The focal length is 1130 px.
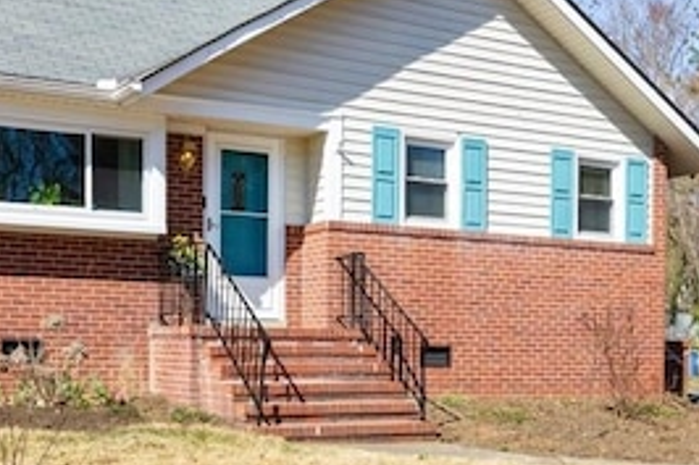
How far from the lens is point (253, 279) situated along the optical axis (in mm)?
13242

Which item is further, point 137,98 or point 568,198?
point 568,198

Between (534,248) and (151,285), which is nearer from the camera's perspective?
(151,285)

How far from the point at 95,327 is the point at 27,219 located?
4.53 feet

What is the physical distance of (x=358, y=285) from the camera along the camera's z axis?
12930 mm

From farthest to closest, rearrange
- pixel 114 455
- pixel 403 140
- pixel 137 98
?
pixel 403 140 > pixel 137 98 > pixel 114 455

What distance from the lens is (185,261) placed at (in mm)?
12283

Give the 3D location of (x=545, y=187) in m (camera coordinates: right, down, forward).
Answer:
(2.54, -0.58, 14.70)

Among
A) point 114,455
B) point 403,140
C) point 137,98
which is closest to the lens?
point 114,455

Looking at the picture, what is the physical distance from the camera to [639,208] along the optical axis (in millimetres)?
15482

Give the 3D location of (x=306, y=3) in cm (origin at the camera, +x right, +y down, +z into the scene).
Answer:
(-49, -255, 1260)

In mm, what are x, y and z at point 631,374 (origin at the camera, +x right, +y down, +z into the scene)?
(3714, 1869, 14951)

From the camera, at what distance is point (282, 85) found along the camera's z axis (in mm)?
12916

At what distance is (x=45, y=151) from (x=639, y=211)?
8154mm

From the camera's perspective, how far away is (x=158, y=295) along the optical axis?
12139 millimetres

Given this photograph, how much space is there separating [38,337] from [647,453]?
5.99 m

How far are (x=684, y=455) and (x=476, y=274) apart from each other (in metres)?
4.40

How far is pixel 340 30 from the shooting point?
1331 centimetres

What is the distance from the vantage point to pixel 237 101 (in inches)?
495

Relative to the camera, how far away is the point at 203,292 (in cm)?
1244

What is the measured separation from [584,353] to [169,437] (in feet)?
23.5

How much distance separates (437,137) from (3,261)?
549 cm

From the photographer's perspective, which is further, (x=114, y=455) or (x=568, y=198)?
(x=568, y=198)
